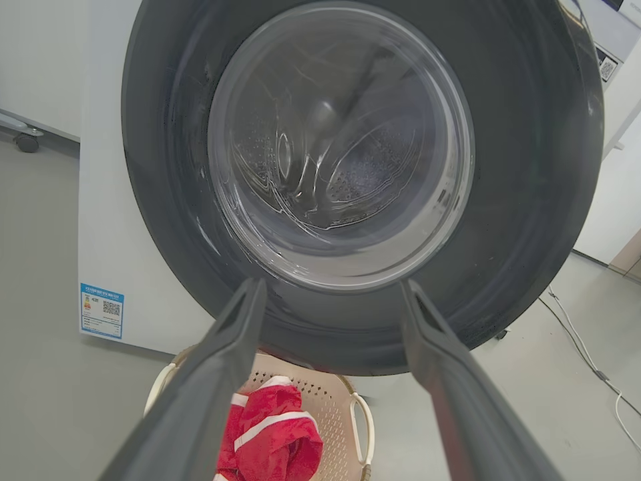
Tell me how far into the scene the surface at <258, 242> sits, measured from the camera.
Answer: roughly 0.447 m
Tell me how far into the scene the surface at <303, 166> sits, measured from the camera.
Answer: roughly 0.443 m
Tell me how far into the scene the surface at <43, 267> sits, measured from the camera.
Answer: roughly 0.650 m
